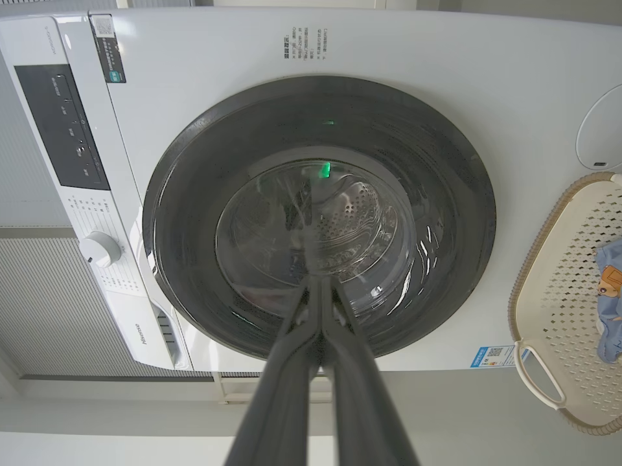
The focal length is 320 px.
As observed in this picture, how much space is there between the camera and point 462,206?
397 millimetres

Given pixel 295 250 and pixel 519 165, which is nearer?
pixel 519 165

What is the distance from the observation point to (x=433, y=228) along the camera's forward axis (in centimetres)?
43.1

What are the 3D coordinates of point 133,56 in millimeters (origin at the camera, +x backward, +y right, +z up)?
(-328, -187, 186)

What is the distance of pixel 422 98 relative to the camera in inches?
14.27

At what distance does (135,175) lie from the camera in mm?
400

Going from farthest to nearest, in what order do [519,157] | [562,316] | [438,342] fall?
[438,342] > [562,316] > [519,157]

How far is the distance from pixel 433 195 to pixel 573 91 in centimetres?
19.9

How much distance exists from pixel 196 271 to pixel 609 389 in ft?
1.85

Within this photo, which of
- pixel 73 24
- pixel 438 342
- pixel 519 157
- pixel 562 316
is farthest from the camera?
pixel 438 342

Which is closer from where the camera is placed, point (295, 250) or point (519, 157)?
point (519, 157)

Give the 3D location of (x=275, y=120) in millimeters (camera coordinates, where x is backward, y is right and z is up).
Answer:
(-332, -38, 118)

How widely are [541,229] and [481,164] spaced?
7.13 inches

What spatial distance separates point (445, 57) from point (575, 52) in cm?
14.9

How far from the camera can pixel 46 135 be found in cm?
37.3

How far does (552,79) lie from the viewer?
35.5 centimetres

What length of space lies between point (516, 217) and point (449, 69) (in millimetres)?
237

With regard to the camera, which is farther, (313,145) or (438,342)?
(438,342)

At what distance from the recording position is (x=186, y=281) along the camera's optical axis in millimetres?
463

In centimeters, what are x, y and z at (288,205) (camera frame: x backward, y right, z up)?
(-46.6, -3.3, 3.9)

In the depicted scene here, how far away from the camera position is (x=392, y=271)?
0.51 meters

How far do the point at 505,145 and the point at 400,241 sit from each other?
0.19 metres

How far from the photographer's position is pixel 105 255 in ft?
1.47
